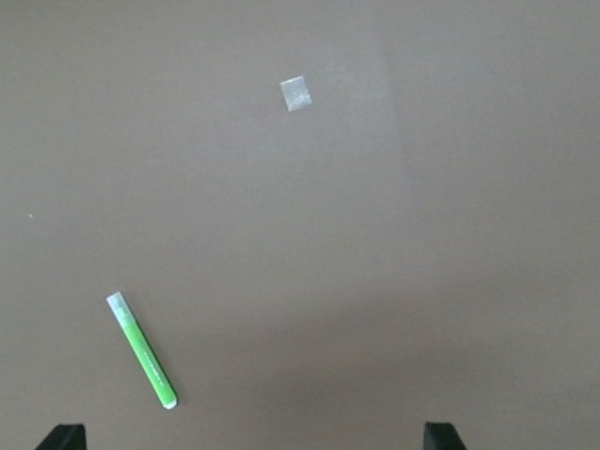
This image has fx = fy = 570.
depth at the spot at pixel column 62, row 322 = 59.3 cm
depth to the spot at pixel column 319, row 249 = 57.1 cm
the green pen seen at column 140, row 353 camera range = 58.2 cm
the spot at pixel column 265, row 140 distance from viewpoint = 56.6 cm
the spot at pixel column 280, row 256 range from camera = 57.4 cm
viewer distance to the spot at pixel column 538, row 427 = 57.1 cm
